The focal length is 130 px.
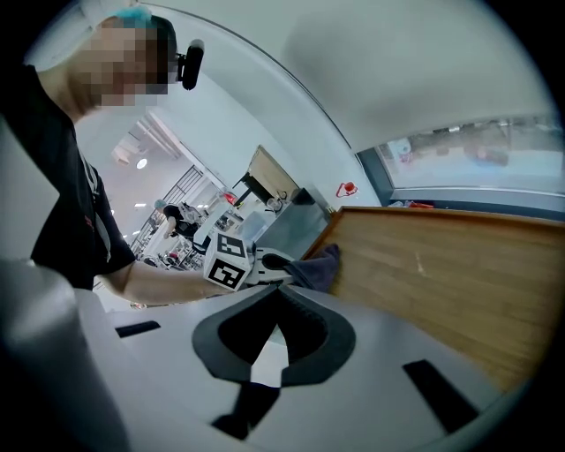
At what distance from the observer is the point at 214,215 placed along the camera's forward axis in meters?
1.65

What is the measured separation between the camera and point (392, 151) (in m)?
0.55

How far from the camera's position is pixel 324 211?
0.45 meters

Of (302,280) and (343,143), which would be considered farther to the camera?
(343,143)

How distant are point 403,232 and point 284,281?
27.4cm

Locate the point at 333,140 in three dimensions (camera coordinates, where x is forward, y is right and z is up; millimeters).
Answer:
(437, 193, 301)

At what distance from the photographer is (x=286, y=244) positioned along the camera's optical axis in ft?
1.36

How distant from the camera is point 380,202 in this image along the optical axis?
562mm

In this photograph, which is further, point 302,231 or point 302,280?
point 302,231

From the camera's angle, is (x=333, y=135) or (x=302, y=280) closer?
(x=302, y=280)

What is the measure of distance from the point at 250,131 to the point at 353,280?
21.38 inches

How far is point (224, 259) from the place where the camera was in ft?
0.64

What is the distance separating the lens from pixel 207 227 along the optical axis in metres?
1.62

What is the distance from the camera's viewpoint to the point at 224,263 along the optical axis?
0.20 metres

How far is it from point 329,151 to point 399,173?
0.52 meters

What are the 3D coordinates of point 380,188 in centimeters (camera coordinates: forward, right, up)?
(54.2, 47.4, 15.6)

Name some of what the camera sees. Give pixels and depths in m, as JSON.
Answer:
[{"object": "cloth", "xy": [323, 262], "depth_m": 0.283}]

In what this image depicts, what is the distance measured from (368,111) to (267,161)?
0.38 m
